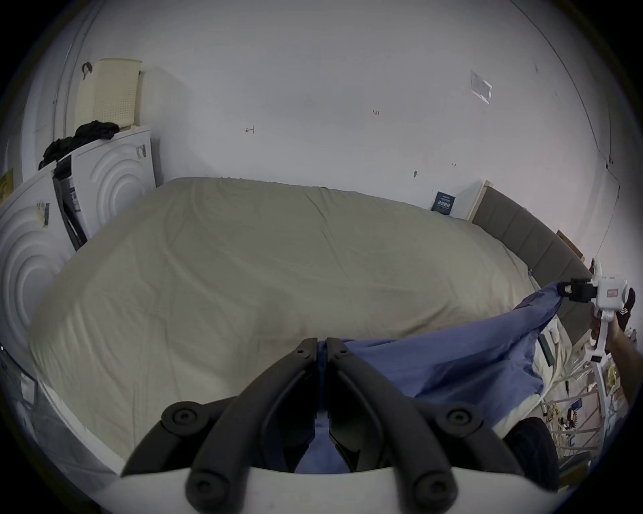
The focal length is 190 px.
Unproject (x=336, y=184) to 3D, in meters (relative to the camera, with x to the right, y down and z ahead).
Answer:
(0.086, -0.421, 1.038)

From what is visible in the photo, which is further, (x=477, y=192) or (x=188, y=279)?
(x=477, y=192)

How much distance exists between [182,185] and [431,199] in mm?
1471

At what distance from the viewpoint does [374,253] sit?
52.8cm

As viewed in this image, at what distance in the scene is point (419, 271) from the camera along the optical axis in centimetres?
49.6

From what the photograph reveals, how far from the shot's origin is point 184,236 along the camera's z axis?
0.433 m

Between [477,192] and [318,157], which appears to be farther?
[477,192]

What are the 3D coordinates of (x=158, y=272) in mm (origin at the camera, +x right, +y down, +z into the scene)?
(-366, 34, 324)

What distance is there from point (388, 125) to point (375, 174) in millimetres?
301

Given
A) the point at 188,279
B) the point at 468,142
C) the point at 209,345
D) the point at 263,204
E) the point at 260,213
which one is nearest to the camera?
the point at 209,345

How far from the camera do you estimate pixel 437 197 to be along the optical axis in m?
1.101

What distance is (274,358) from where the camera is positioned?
0.849 feet

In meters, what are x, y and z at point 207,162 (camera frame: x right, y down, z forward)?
(-0.665, -0.557, 0.892)

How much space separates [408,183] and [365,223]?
61.9 cm

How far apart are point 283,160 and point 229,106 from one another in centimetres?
44.4

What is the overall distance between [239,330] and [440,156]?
133.4cm

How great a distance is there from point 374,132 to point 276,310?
3.312ft

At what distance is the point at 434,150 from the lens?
35.96 inches

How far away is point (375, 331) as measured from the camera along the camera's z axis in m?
0.328

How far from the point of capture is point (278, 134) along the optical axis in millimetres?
848

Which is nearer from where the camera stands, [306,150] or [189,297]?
[189,297]

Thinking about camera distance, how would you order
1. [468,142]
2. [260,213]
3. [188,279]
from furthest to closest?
[468,142] → [260,213] → [188,279]

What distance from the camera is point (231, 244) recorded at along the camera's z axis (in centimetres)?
44.8
